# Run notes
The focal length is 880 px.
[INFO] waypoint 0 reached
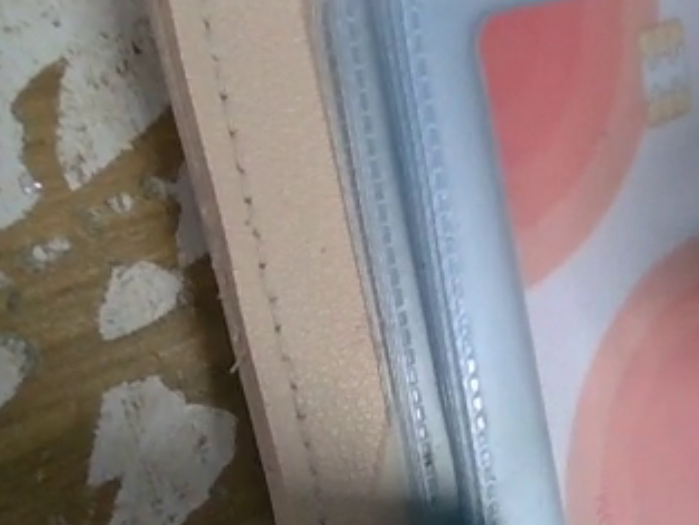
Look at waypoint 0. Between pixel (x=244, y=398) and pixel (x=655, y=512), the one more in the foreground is pixel (x=244, y=398).
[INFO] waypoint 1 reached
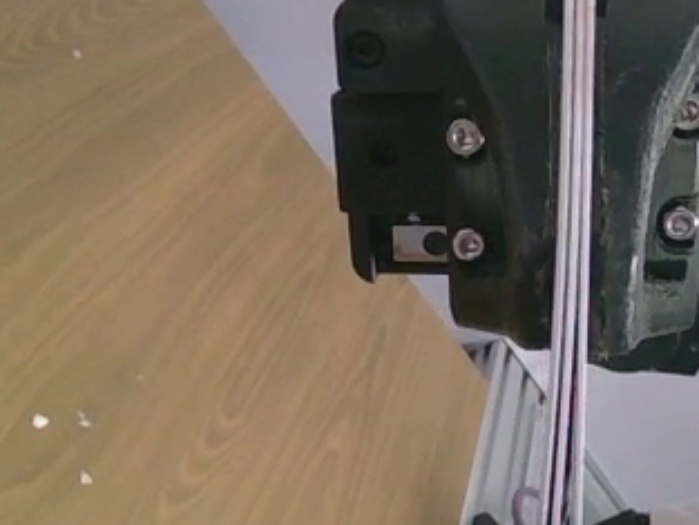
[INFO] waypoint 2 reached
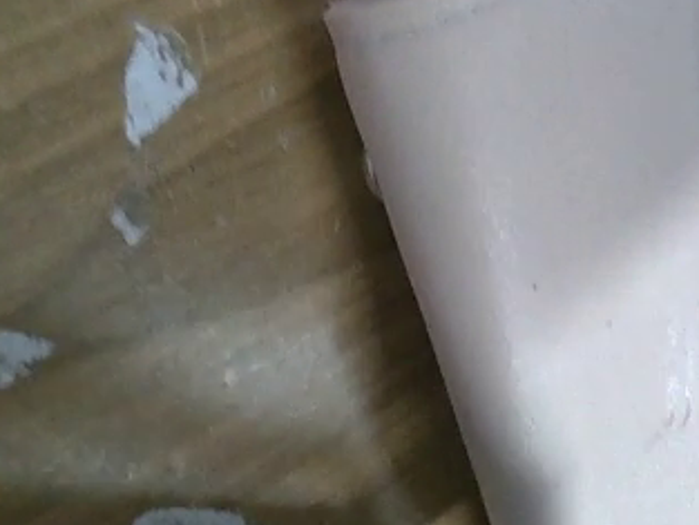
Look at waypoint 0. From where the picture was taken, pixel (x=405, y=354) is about 8.8 centimeters away.
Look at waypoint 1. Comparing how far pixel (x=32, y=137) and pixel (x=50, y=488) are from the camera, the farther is pixel (x=32, y=137).
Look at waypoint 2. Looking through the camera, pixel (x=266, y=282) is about 8.6 centimeters away.
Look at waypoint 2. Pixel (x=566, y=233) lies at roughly 8.9 centimeters from the camera.
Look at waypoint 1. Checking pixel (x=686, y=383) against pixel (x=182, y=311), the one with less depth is pixel (x=182, y=311).
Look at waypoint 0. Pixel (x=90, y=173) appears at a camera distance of 7.7 centimeters.
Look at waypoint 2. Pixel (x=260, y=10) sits 8.2 centimeters from the camera.
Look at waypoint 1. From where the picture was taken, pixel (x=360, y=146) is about 18.6 centimeters away.
